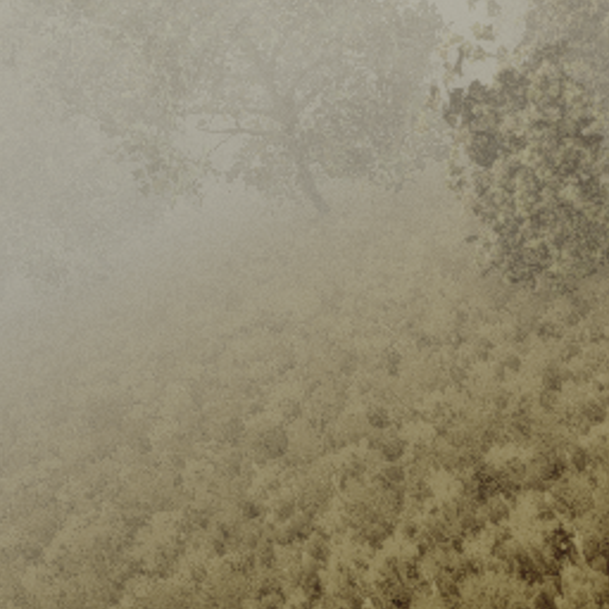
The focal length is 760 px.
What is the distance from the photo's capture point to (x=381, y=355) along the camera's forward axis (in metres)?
12.7

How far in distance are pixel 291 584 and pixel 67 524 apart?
18.9ft

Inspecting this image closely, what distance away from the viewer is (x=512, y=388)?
879 centimetres

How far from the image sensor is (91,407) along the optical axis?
17730mm

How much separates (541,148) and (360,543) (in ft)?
17.0

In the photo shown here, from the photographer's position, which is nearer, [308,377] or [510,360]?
[510,360]

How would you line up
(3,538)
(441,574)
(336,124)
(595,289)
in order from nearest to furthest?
(441,574) < (595,289) < (3,538) < (336,124)

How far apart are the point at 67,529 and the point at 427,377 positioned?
18.3ft

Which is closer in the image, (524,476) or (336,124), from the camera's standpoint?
(524,476)

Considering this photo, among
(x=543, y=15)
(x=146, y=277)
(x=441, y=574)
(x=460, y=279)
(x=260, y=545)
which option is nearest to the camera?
(x=441, y=574)

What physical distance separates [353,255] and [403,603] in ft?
41.5

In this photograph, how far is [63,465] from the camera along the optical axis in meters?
15.4

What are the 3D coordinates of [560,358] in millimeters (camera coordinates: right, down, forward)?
(3244, 687, 9207)

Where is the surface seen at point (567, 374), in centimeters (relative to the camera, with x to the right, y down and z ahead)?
(332, 89, 916)

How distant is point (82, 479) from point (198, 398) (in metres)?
2.61

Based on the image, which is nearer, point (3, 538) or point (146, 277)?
point (3, 538)

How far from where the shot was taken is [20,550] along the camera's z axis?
13.1 m

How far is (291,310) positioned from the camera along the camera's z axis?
55.4ft

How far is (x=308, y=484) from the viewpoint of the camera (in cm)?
998

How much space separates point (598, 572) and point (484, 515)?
197cm

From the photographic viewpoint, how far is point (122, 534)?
11.5 metres
